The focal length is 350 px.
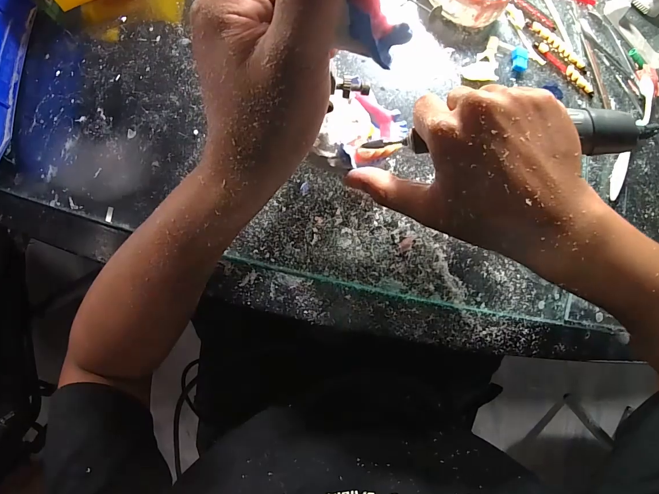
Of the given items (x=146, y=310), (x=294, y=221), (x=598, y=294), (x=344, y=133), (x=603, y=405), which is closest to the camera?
(x=598, y=294)

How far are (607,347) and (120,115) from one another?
1.641 feet

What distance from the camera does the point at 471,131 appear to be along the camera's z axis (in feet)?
0.49

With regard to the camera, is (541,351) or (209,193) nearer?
(209,193)

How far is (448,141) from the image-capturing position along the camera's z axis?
155 millimetres

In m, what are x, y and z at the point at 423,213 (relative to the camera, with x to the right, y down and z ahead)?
(0.051, -0.018, 0.188)

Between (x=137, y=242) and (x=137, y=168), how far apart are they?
0.10 meters

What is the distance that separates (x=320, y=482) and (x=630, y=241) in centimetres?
25.0

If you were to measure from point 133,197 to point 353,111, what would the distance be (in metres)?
0.18

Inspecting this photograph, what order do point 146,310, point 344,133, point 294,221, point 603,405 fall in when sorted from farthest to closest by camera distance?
point 603,405 > point 294,221 > point 344,133 > point 146,310

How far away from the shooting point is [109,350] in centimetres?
19.1

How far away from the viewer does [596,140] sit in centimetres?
15.2

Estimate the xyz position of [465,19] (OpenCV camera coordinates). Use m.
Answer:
(0.117, -0.195, 0.242)

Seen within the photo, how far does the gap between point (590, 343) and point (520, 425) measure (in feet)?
3.45

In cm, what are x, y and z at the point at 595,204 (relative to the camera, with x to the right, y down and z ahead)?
(13.3, -2.0, 13.9)

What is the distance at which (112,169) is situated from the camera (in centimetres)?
24.0

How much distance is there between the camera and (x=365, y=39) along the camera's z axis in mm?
110

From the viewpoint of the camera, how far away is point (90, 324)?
190mm

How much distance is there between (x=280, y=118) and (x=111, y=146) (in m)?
0.20

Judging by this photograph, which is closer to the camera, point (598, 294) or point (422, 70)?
point (598, 294)

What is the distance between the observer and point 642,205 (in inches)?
10.45

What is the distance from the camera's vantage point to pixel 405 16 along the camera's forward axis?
28.8cm

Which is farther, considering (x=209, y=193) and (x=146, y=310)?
(x=146, y=310)
